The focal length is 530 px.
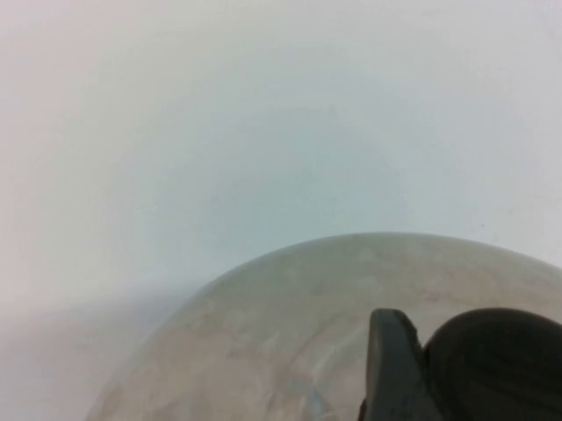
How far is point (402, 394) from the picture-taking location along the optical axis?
7.9 centimetres

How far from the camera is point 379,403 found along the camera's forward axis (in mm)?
77

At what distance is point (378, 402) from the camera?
0.077 m

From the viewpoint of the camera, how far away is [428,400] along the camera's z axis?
77mm

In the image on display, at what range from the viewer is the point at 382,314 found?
0.110 meters
